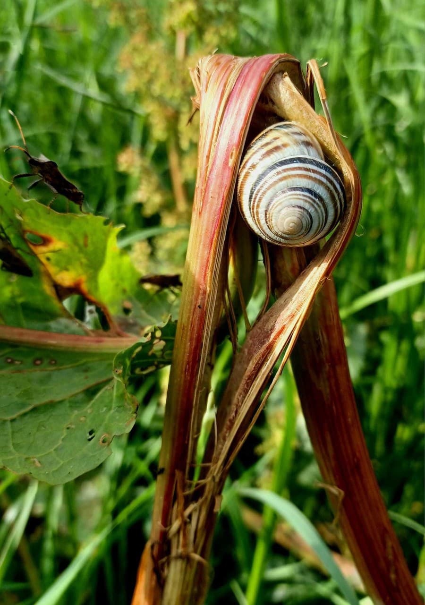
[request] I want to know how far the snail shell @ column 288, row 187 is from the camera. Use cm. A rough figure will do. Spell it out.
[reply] Thirteen centimetres.
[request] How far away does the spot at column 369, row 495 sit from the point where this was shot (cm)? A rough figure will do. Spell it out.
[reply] Fifteen centimetres.
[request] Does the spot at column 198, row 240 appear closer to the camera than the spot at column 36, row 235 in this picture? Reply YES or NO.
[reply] YES.
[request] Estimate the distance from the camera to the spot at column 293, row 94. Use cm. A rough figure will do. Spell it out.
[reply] Thirteen centimetres.
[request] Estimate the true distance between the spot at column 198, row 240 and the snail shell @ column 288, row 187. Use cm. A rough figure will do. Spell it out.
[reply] Two centimetres.
